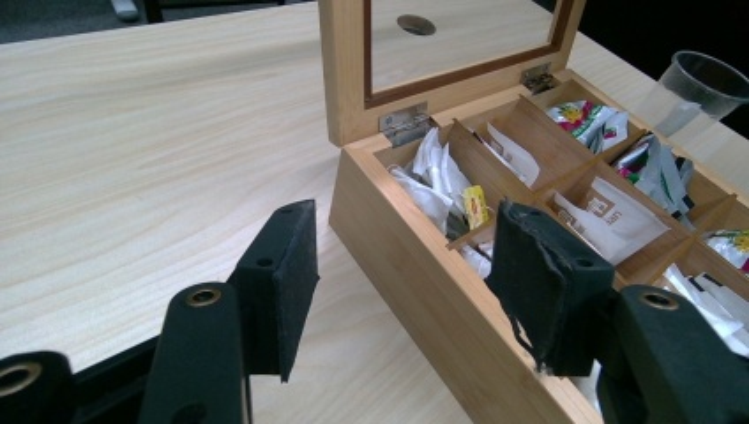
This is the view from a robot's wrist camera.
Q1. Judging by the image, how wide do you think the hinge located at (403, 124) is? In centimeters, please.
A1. 1.9 cm

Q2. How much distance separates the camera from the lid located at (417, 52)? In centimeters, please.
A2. 43.2 cm

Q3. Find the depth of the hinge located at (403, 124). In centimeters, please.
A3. 23.3 cm

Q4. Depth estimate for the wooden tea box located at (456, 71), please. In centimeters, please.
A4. 25.0 cm

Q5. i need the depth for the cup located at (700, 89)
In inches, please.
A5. 12.2 in

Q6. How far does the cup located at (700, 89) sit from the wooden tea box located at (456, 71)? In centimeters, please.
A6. 22.0 cm

